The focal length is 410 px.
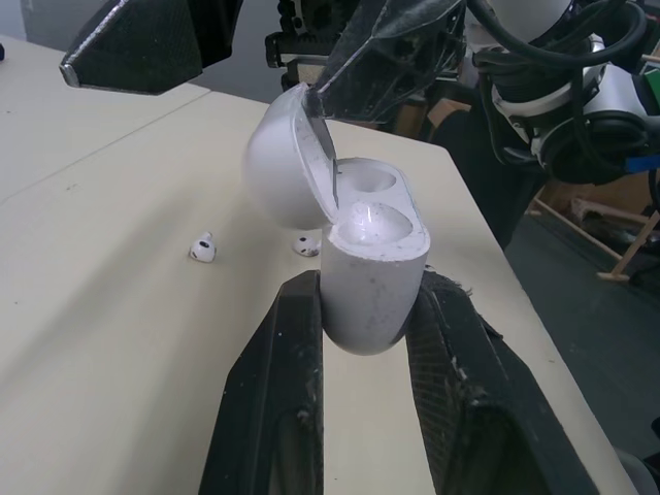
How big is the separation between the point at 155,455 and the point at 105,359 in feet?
0.173

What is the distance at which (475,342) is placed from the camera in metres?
0.066

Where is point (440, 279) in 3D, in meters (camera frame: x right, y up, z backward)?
(0.022, -0.007, -0.083)

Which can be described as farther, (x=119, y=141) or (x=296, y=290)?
(x=119, y=141)

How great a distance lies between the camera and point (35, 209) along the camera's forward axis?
0.256m

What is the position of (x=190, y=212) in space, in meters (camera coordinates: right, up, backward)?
(-0.103, 0.025, -0.296)

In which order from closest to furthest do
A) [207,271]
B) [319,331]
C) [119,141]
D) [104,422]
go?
[319,331] < [104,422] < [207,271] < [119,141]

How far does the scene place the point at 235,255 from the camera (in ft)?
0.874

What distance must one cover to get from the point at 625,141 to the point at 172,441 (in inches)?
11.89

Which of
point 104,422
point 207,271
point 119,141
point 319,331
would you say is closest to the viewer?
point 319,331

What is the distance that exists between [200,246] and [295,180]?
19.4 cm

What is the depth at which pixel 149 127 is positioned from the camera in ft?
1.369

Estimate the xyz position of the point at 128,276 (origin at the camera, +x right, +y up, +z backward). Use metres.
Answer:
(-0.113, -0.016, -0.226)

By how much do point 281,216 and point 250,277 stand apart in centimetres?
17.8

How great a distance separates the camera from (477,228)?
423mm

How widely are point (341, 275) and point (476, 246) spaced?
0.335 metres

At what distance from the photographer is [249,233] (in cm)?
29.3

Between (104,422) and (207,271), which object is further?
(207,271)

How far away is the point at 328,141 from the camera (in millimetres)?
87

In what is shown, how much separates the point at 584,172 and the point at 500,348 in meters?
0.269

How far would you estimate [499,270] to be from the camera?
34.9 cm

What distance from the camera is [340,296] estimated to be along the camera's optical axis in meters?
0.076
